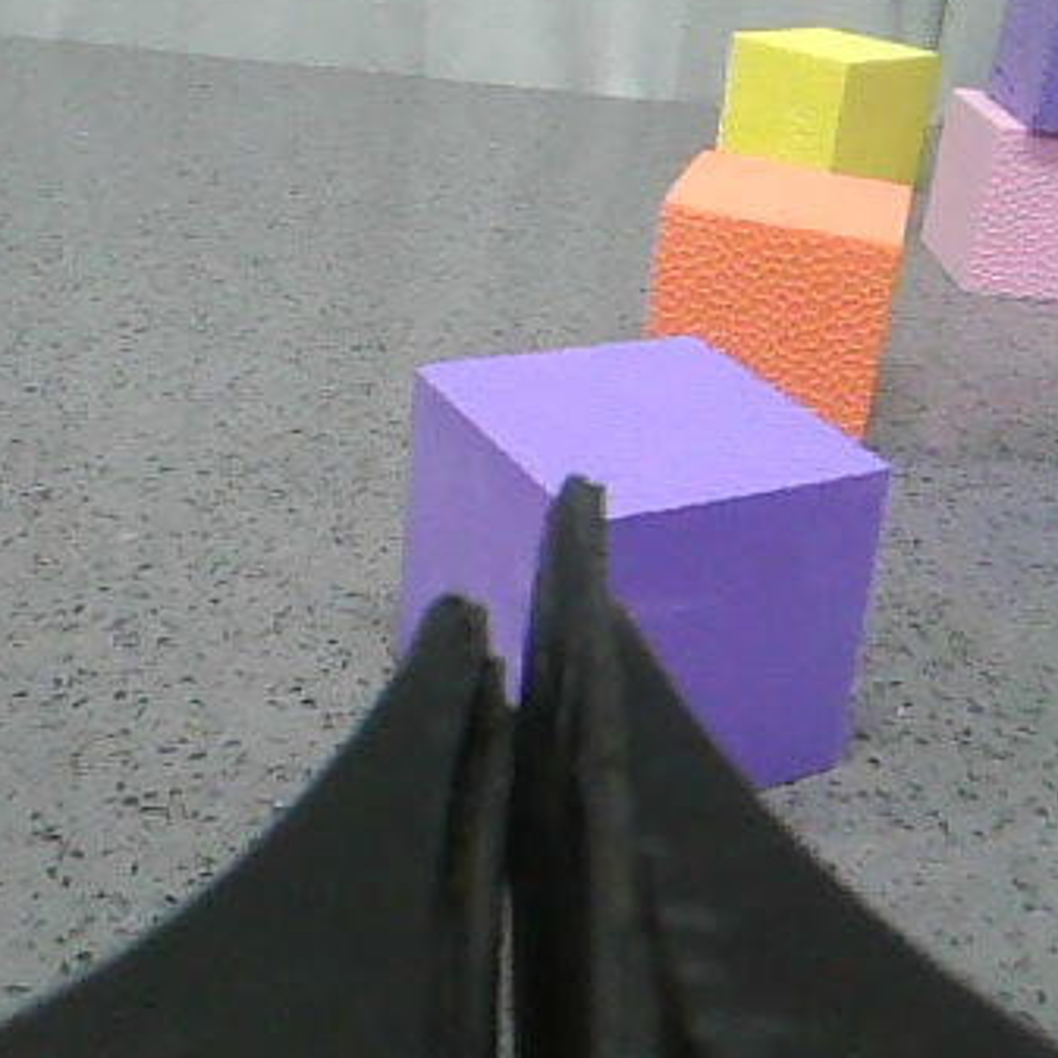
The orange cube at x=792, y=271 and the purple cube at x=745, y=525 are 14.9 centimeters apart.
